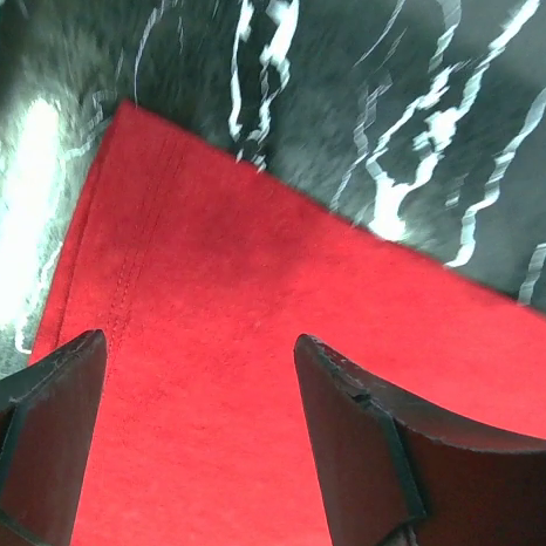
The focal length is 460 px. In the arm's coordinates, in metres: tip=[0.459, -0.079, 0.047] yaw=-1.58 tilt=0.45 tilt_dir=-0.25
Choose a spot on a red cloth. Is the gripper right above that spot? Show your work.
Red cloth: pixel (203, 264)
Going straight down, the gripper lands at: (192, 301)
Error right in the picture ≈ 0.004 m
Error up in the picture ≈ 0.016 m
Picture right, in the arm's axes = (cos(yaw), sin(yaw)) = (cos(-1.58), sin(-1.58)) = (-0.009, -1.000)
Picture up, in the arm's axes = (-sin(yaw), cos(yaw)) = (1.000, -0.009)
Move = error right · picture right + error up · picture up = 0.004 · (-0.009, -1.000) + 0.016 · (1.000, -0.009) = (0.016, -0.004) m
New position = tip + move = (0.459, -0.079) + (0.016, -0.004) = (0.475, -0.083) m
Distance to move = √(0.016² + (-0.004)²) = 0.016 m
Lined up (within 0.02 m)? 0.016 < 0.02, so yes
